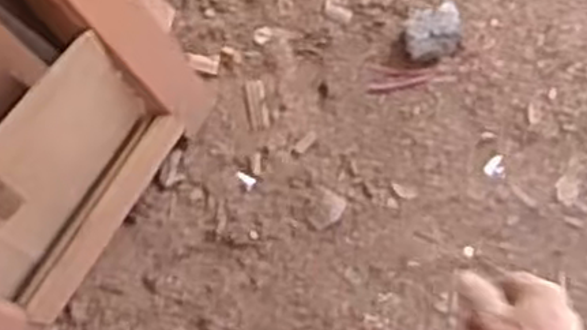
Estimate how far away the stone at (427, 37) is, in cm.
146.0
